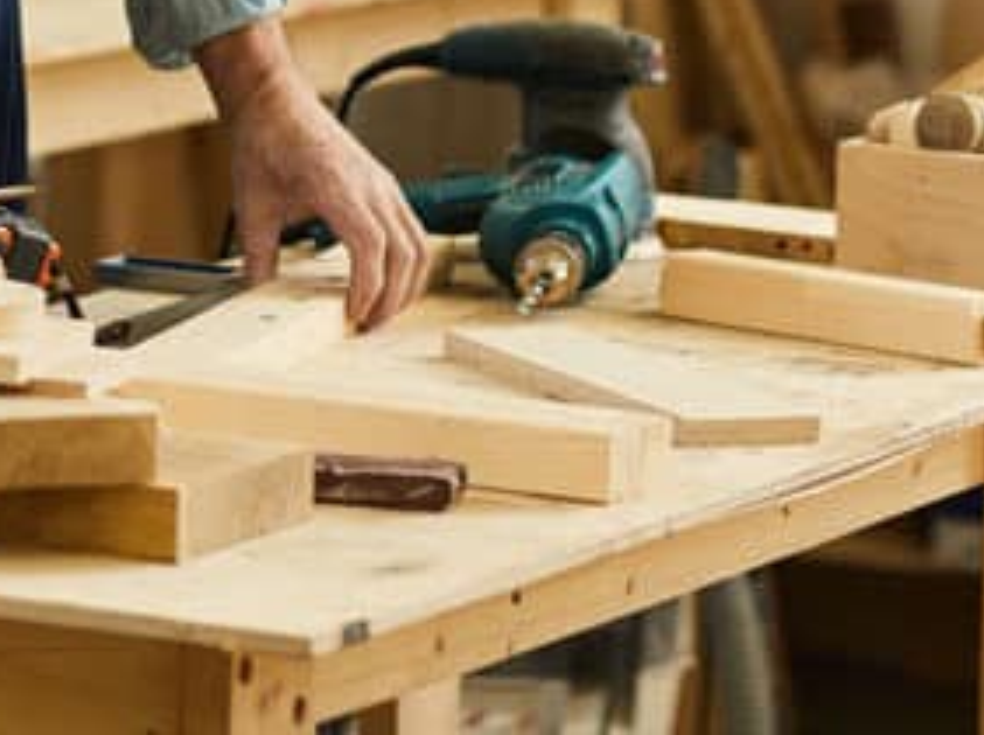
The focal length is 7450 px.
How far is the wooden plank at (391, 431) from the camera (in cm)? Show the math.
Endpoints: (125, 391), (654, 465)
Actual span ~ 30.9 cm
Apparent span = sqrt((654 - 125)**2 + (465 - 391)**2) = 534 px
Depth = focal length * actual span / apparent span = 7450 * 30.9 / 534 = 431.1 cm
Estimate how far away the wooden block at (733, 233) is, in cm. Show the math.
Endpoints: (654, 220), (836, 238)
Actual span ~ 13.2 cm
Apparent span = sqrt((836 - 654)**2 + (238 - 220)**2) = 183 px
Depth = focal length * actual span / apparent span = 7450 * 13.2 / 183 = 537.4 cm
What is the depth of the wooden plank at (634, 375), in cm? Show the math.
Endpoints: (458, 328), (808, 442)
Actual span ~ 22.6 cm
Apparent span = sqrt((808 - 458)**2 + (442 - 328)**2) = 368 px
Depth = focal length * actual span / apparent span = 7450 * 22.6 / 368 = 457.5 cm
